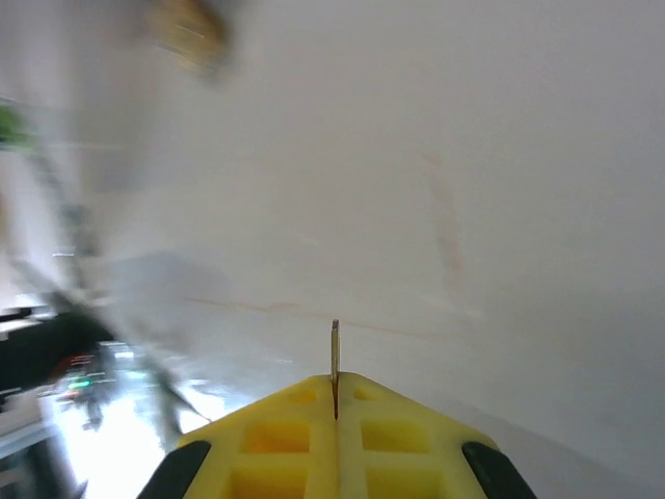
Q1. the spot at <113, 25> or the spot at <482, 161> nearer to camera
A1. the spot at <482, 161>

Q2. Checking: how far is the spot at <390, 18> from the spot at <303, 183>? Answer in centimetres.
A2. 6.2 cm

Q3. From where this photo was taken, how far away is the spot at <480, 344>? Answer in centimetres.
A3. 11.5 cm

Q4. The spot at <74, 25> further away than the spot at <586, 129>? Return a boolean.
A4. true

Q5. Is the spot at <390, 18> nearer to the camera than the spot at <303, 183>, or the other way round?
A5. the spot at <390, 18>

Q6. What's the spatial distance between the spot at <113, 25> and the spot at <74, 25>? Answer in centimetres.
A6. 7.3 cm

